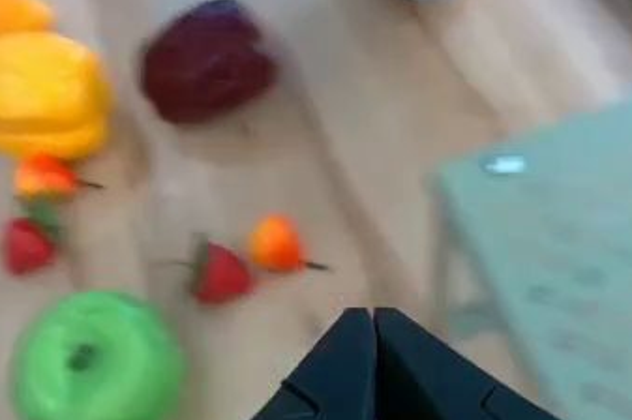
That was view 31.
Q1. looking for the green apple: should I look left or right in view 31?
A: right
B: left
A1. B: left

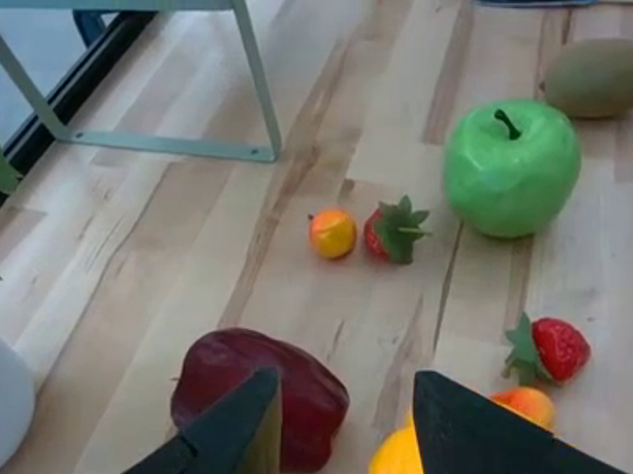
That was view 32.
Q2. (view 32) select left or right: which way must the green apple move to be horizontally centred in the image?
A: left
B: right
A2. A: left

